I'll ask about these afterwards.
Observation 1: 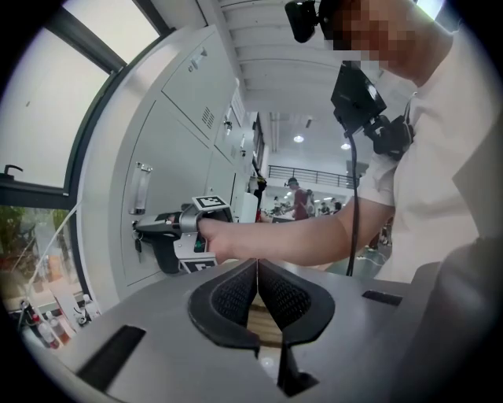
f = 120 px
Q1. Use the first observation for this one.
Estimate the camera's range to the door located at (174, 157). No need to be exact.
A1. about 282mm

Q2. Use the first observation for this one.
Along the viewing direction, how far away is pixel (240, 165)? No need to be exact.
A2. about 836mm

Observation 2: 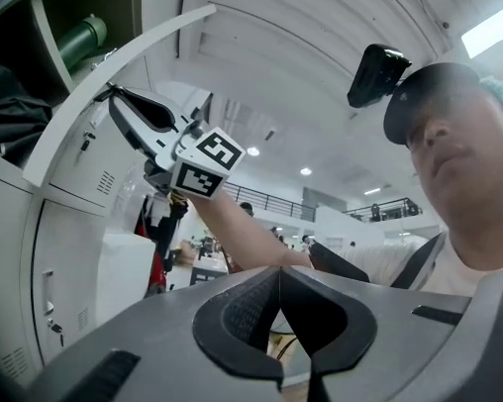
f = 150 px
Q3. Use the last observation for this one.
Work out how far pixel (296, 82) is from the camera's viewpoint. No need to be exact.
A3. about 1124mm

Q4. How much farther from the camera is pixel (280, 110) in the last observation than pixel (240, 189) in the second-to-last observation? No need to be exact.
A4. 451mm

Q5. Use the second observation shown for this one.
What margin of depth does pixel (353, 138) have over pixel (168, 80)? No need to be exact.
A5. about 343mm

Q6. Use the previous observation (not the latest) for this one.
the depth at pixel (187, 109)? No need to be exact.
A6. about 284mm

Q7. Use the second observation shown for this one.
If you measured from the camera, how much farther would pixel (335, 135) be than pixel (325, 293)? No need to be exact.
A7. about 1397mm

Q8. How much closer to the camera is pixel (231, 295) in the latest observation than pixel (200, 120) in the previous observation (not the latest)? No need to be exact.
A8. 282mm

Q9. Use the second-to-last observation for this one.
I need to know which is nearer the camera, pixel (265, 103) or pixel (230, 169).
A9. pixel (230, 169)

